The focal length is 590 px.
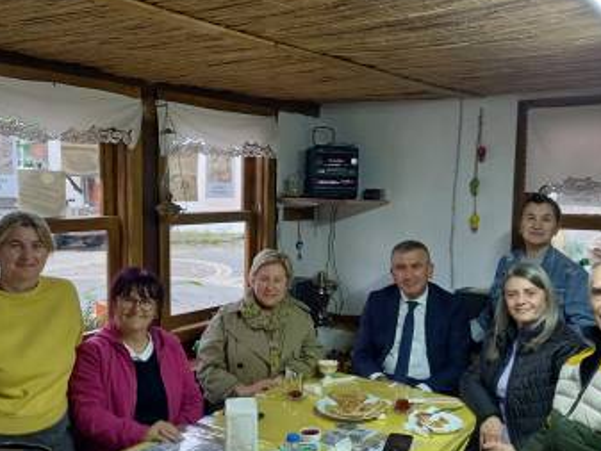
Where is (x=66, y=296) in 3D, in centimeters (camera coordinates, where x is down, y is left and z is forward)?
(27, 88, 225)

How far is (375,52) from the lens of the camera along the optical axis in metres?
2.52

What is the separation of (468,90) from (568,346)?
6.15 feet

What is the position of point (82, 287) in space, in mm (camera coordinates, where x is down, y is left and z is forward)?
(354, 1224, 3354)

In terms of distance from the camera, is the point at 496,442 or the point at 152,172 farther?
the point at 152,172

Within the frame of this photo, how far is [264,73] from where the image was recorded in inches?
123

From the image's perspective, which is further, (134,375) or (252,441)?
(134,375)

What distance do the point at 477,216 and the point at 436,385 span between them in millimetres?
1504

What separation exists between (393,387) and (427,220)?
1.82 meters

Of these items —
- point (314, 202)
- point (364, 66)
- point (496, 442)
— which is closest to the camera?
point (496, 442)

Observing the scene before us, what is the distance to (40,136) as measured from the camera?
9.36 feet

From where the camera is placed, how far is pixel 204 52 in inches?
101

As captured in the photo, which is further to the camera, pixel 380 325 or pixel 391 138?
pixel 391 138

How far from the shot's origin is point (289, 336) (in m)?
2.73

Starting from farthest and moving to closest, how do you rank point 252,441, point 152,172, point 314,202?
point 314,202
point 152,172
point 252,441

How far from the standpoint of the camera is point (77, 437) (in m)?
2.22

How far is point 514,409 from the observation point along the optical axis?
2.23 meters

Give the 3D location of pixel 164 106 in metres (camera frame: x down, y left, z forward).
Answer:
(-0.69, 0.78, 3.43)

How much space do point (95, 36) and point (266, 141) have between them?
6.06ft

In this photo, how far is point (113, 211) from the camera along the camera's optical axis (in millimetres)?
3383

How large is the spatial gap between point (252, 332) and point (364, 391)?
0.57 meters

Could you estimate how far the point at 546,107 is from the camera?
365cm

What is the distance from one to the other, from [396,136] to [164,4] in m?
2.66
